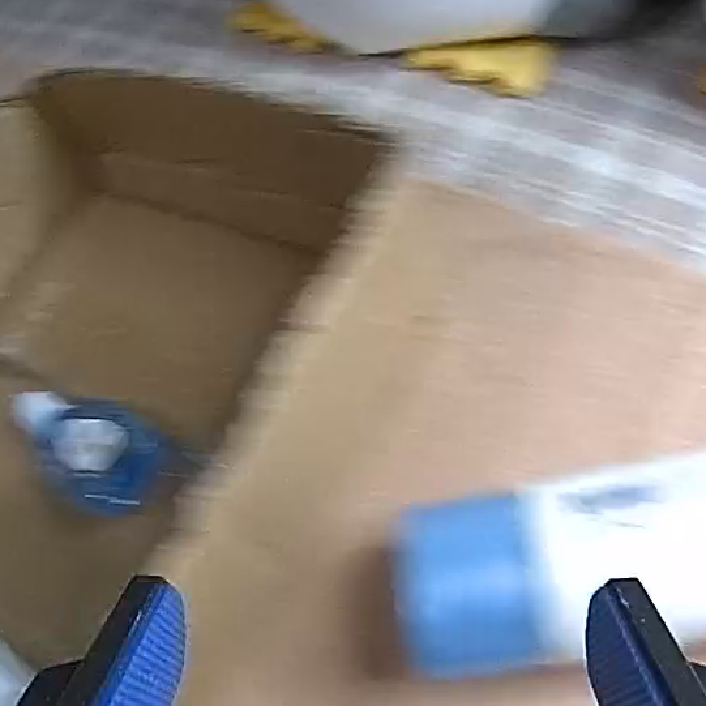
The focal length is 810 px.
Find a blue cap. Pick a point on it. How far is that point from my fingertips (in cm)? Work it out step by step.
Where the fingertips would meet: at (387, 603), depth: about 12.9 cm
Blue cap: at (469, 586), depth: about 17.3 cm
Ahead = object depth - fingertip depth = 17.3 - 12.9 = 4.4 cm
Right of the fingertips: about 1.8 cm
Down from the fingertips: about 0.9 cm
Total distance = sqrt(ahead^2 + right^2 + down^2) = sqrt(4.4^2 + 1.8^2 + 0.9^2) = 4.8 cm
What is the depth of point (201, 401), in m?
0.240
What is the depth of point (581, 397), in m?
0.224
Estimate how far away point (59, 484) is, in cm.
23.7
